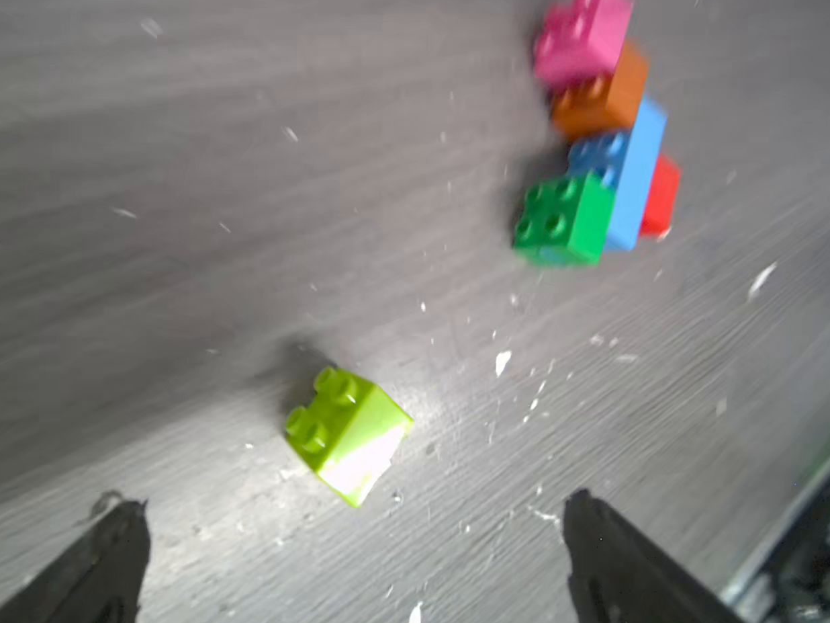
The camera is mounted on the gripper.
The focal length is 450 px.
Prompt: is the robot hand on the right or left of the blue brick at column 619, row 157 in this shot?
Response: left

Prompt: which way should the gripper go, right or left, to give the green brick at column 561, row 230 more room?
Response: left

